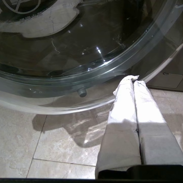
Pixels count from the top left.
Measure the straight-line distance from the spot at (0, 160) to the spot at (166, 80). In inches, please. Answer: 31.1 in
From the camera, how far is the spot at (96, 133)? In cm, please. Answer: 73.5 cm
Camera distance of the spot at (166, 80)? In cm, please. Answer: 70.9 cm
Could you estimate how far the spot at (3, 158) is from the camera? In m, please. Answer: 0.737 m
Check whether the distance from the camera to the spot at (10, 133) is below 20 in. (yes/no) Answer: no
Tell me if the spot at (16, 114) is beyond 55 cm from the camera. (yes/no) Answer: yes
